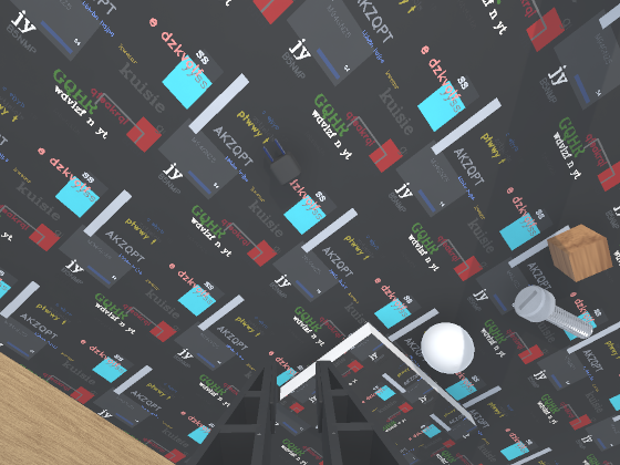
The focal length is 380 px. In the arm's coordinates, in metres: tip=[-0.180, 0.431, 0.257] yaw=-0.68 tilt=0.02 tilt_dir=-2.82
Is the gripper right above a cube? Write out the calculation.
Cube: at (580, 252)
Spot straight below the gripper: (297, 170)
Error right in the picture ≈ 0.278 m
Error up in the picture ≈ -0.077 m
Picture right, in the arm's axes = (cos(yaw), sin(yaw)) = (cos(-0.68), sin(-0.68)) = (0.778, -0.629)
Picture up, in the arm's axes = (-sin(yaw), cos(yaw)) = (0.629, 0.778)
Move = error right × picture right + error up × picture up = 0.278 × (0.778, -0.629) + (-0.077) × (0.629, 0.778) = (0.168, -0.235) m
New position = tip + move = (-0.180, 0.431) + (0.168, -0.235) = (-0.012, 0.196) m
Distance to move = √(0.168² + (-0.235)²) = 0.289 m
Lined up (within 0.02 m)? 0.289 ≥ 0.02, so no
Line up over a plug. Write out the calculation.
Plug: at (283, 166)
Spot straight below the gripper: (297, 170)
Error right in the picture ≈ -0.012 m
Error up in the picture ≈ 0.004 m
Picture right, in the arm's axes = (cos(yaw), sin(yaw)) = (cos(-0.68), sin(-0.68)) = (0.778, -0.629)
Picture up, in the arm's axes = (-sin(yaw), cos(yaw)) = (0.629, 0.778)
Move = error right × picture right + error up × picture up = -0.012 × (0.778, -0.629) + 0.004 × (0.629, 0.778) = (-0.007, 0.011) m
New position = tip + move = (-0.180, 0.431) + (-0.007, 0.011) = (-0.187, 0.442) m
Distance to move = √((-0.007)² + 0.011²) = 0.013 m
Already lined up (within 0.02 m)? 0.013 < 0.02, so yes
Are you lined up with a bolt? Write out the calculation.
Bolt: at (544, 308)
Spot straight below the gripper: (297, 170)
Error right in the picture ≈ 0.260 m
Error up in the picture ≈ -0.142 m
Picture right, in the arm's axes = (cos(yaw), sin(yaw)) = (cos(-0.68), sin(-0.68)) = (0.778, -0.629)
Picture up, in the arm's axes = (-sin(yaw), cos(yaw)) = (0.629, 0.778)
Move = error right × picture right + error up × picture up = 0.260 × (0.778, -0.629) + (-0.142) × (0.629, 0.778) = (0.113, -0.274) m
New position = tip + move = (-0.180, 0.431) + (0.113, -0.274) = (-0.067, 0.157) m
Distance to move = √(0.113² + (-0.274)²) = 0.296 m
Lined up (within 0.02 m)? 0.296 ≥ 0.02, so no
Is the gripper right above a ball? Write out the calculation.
Ball: at (447, 348)
Spot straight below the gripper: (297, 170)
Error right in the picture ≈ 0.162 m
Error up in the picture ≈ -0.186 m
Picture right, in the arm's axes = (cos(yaw), sin(yaw)) = (cos(-0.68), sin(-0.68)) = (0.778, -0.629)
Picture up, in the arm's axes = (-sin(yaw), cos(yaw)) = (0.629, 0.778)
Move = error right × picture right + error up × picture up = 0.162 × (0.778, -0.629) + (-0.186) × (0.629, 0.778) = (0.009, -0.247) m
New position = tip + move = (-0.180, 0.431) + (0.009, -0.247) = (-0.171, 0.184) m
Distance to move = √(0.009² + (-0.247)²) = 0.247 m
Lined up (within 0.02 m)? 0.247 ≥ 0.02, so no
